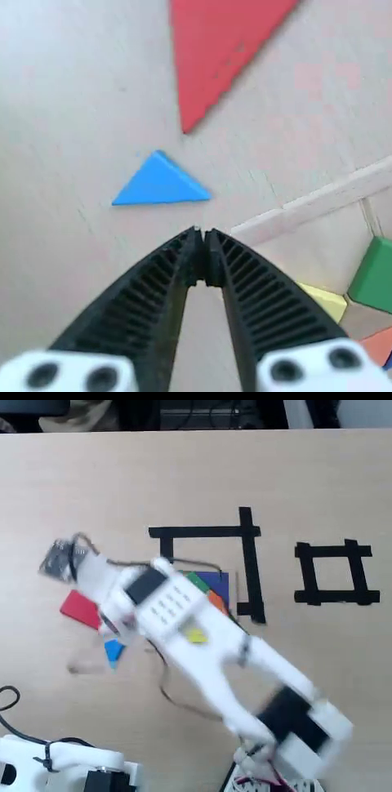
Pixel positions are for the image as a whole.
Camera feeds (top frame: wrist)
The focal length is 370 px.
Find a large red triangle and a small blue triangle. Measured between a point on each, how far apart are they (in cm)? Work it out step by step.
Large red triangle: at (219, 45), depth ≈ 16.5 cm
Small blue triangle: at (161, 182), depth ≈ 17.8 cm
Difference across the image ≈ 6.7 cm
Depth difference = 17.8 − 16.5 = 1.3 cm
Straight-line distance = √(difference across the image² + depth difference²) = √(6.7² + 1.3²) = 6.8 cm
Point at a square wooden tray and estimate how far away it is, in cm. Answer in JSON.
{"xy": [329, 197], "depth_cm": 19.1}
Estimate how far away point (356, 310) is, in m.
0.202
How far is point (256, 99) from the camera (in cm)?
17.7
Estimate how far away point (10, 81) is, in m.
0.169
